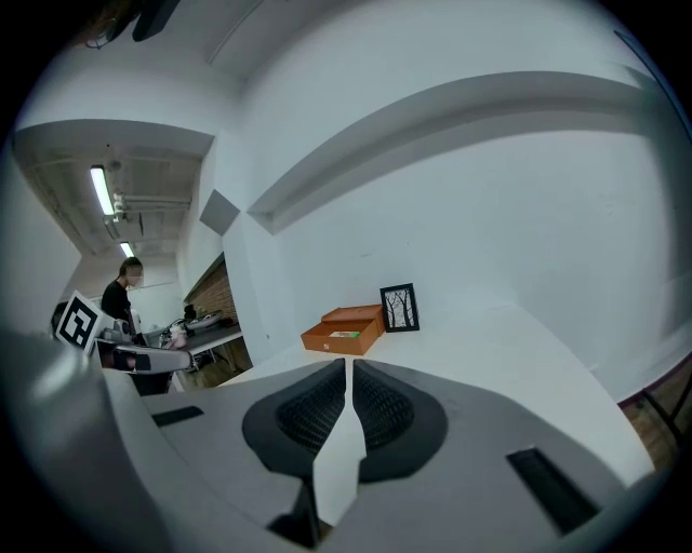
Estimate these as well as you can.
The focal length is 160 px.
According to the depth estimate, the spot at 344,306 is 84.0 centimeters from the camera.
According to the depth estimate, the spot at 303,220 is 93.3 centimeters from the camera.
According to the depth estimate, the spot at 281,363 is 51.5 centimeters from the camera.
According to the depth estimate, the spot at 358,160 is 70.9 centimeters from the camera.
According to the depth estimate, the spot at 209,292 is 225.2 centimeters from the camera.
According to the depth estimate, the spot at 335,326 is 68.9 centimeters from the camera.
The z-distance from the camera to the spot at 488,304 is 50.3 centimeters.
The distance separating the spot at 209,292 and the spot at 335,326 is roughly 273.7 centimeters.
